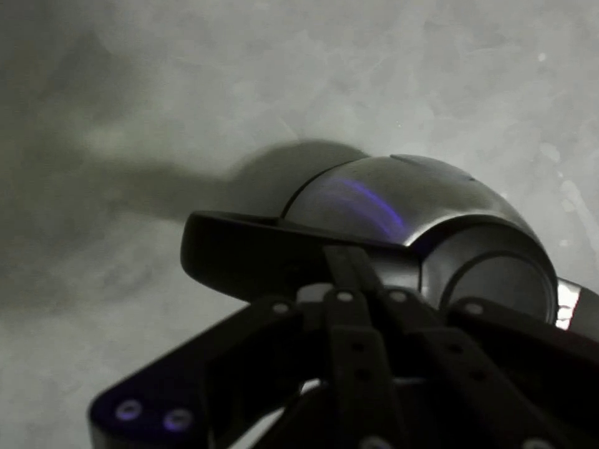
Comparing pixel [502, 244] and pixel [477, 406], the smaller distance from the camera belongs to pixel [477, 406].
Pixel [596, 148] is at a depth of 18 inches.
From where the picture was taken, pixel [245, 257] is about 9 inches away.
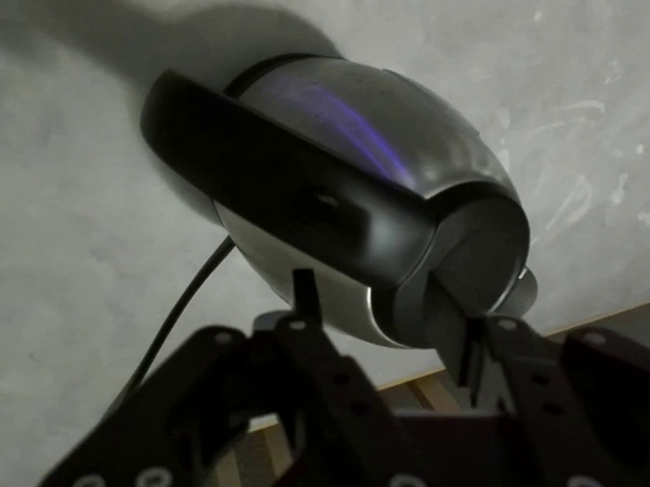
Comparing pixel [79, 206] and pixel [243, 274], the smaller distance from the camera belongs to pixel [79, 206].
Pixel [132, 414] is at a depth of 4 inches.
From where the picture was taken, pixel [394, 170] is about 9 inches away.
